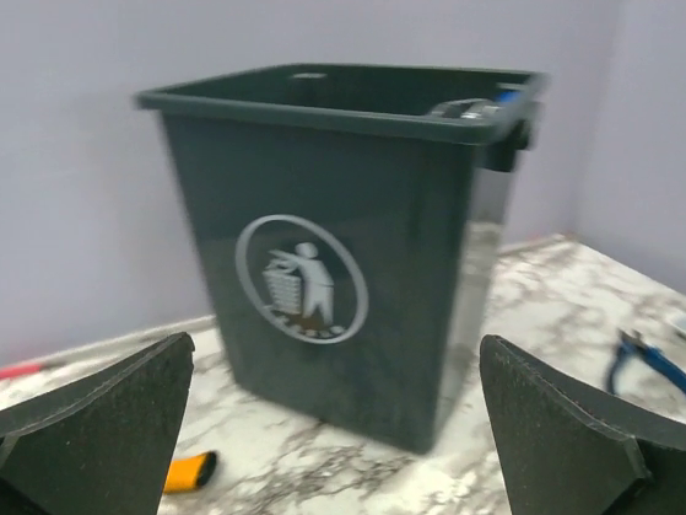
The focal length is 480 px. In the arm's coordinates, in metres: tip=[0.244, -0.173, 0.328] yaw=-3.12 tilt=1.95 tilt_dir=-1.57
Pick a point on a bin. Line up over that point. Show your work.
Bin: pixel (346, 187)
Going straight down, the gripper lands: below the image
Offset right in the image: about 0.000 m
Offset up in the image: about 0.225 m
Image right, in the arm's axes = (cos(yaw), sin(yaw)) = (cos(-3.12), sin(-3.12)) = (-1.000, -0.022)
Image up, in the arm's axes = (-sin(yaw), cos(yaw)) = (0.022, -1.000)
Move = offset right * image right + offset up * image up = 0.000 * (-1.000, -0.022) + 0.225 * (0.022, -1.000) = (0.005, -0.225) m
New position = tip + move = (0.244, -0.173) + (0.005, -0.225) = (0.249, -0.398) m
Distance to move = sqrt(0.005^2 + (-0.225)^2) = 0.225 m
Already lined up (within 0.02 m)? 0.225 >= 0.02, so no
